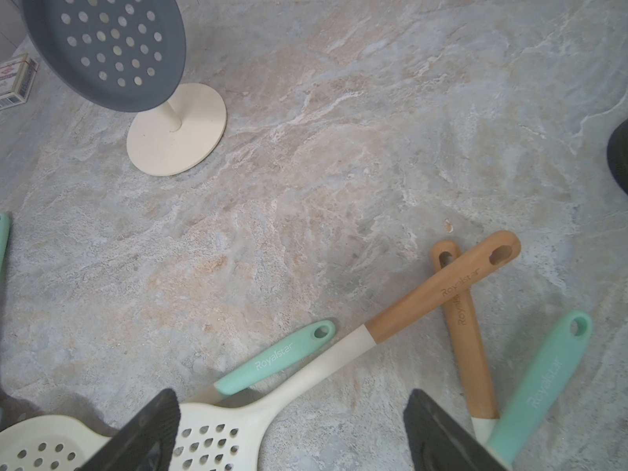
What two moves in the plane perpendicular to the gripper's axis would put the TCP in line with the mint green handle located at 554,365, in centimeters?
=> 17.8 centimeters right; 5.7 centimeters down.
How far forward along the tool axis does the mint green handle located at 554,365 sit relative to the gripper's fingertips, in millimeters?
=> 66 millimeters.
